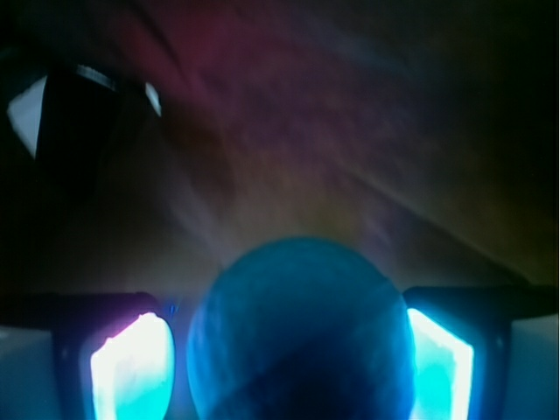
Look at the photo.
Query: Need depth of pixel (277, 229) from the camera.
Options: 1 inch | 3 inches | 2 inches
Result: 3 inches
